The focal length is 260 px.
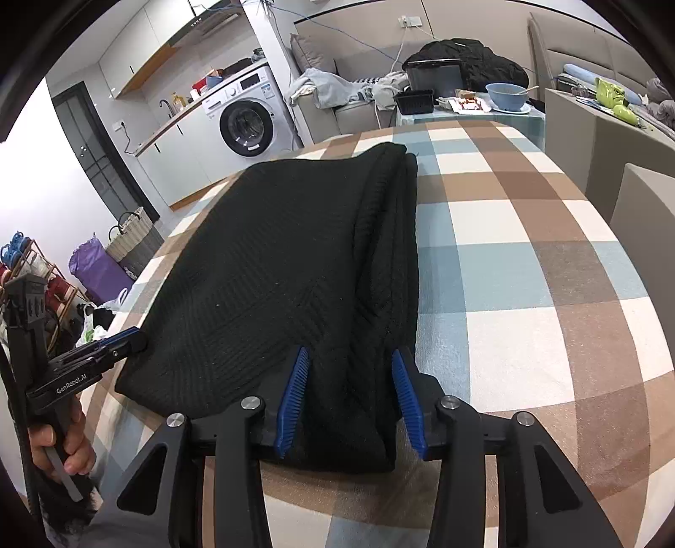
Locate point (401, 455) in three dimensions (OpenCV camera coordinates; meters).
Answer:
(0.029, 0.088, 0.114)

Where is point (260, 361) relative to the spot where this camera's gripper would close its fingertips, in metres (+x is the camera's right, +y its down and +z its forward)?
(-0.053, 0.007, 0.016)

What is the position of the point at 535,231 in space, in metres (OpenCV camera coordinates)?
(0.167, -0.052, 0.179)

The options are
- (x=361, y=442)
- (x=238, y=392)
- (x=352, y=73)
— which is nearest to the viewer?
(x=361, y=442)

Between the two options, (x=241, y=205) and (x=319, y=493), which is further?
(x=241, y=205)

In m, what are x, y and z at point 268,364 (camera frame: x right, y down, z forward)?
(-0.046, 0.044, 0.142)

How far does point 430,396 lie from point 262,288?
150 millimetres

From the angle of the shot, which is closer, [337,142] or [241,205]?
[241,205]

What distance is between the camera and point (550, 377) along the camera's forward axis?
0.109m

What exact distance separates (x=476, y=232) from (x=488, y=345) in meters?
0.107

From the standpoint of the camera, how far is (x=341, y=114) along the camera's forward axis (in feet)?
4.279

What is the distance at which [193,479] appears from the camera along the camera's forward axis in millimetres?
51

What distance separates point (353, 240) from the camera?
17.2cm

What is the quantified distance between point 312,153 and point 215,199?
23.2cm

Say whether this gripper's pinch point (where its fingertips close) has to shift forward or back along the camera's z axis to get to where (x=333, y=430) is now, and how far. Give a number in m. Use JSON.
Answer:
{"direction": "back", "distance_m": 0.031}

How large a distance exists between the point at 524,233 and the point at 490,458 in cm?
17.8

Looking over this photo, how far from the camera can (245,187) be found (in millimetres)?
322

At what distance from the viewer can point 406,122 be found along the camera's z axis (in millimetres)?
791

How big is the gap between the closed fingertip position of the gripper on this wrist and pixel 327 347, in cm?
1.4

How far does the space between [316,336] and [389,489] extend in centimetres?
9.3

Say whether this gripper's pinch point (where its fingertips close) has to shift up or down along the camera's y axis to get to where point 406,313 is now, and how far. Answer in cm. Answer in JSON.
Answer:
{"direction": "up", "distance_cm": 2.2}

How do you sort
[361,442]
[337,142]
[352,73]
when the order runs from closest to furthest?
1. [361,442]
2. [337,142]
3. [352,73]

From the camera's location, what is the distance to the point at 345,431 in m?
0.098

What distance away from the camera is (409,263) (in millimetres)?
175

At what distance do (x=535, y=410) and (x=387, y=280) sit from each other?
0.390 ft

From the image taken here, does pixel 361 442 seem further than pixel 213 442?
Yes

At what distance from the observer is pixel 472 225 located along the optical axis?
0.677 ft
